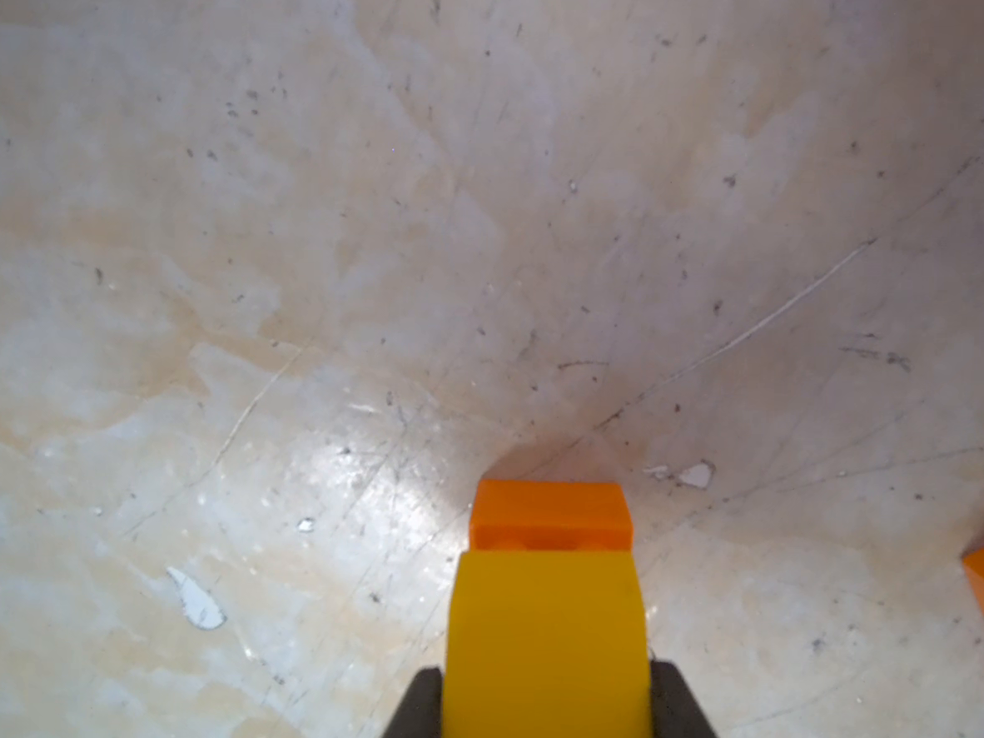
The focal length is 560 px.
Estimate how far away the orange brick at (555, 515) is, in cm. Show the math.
Actual size ≈ 3.2 cm
Edge pixels: (472, 515), (630, 516)
Size in pixels = √((630 − 472)² + (516 − 515)²) = 158 px
Distance = focal length × actual size ÷ size in pixels = 560 × 3.2 ÷ 158 = 11.3 cm
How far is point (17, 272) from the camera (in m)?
0.112
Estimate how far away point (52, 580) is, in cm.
12.9
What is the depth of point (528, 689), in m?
0.083
